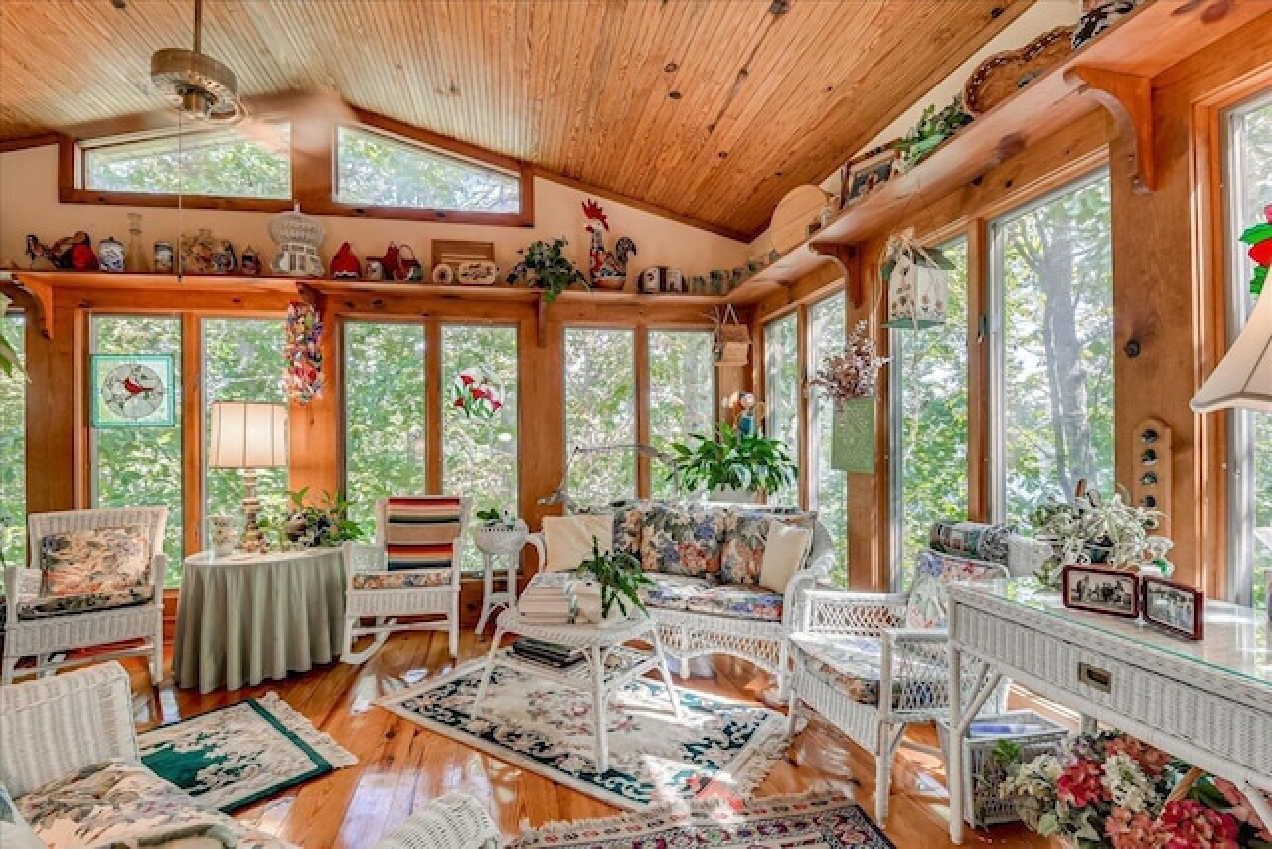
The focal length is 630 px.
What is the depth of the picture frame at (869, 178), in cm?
290.2
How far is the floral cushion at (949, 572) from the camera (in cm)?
238.3
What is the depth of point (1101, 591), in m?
1.540
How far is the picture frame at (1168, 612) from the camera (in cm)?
138.1
